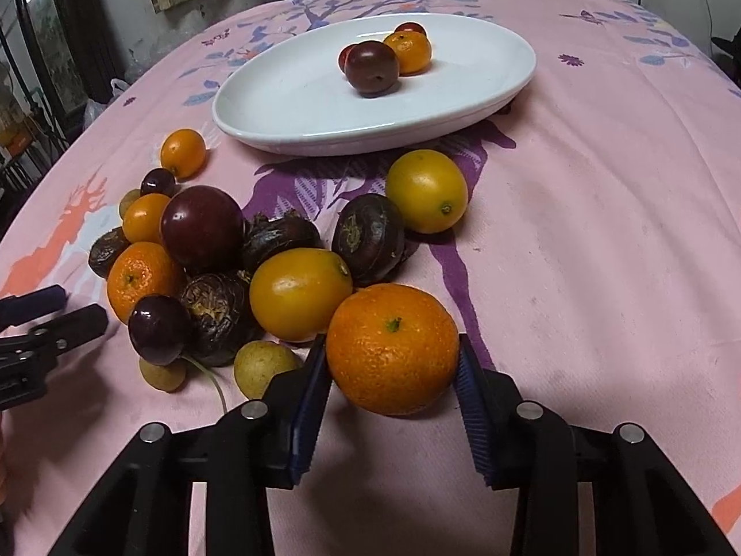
> Which way would you flick the dark purple plum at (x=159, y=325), right or left from the camera's view, to widen its gap to the big orange at (x=392, y=338)?
left
> Which direction, right or left, is a sideways-moving arm going if it passes over the big orange at (x=392, y=338) before the dark purple plum?
left
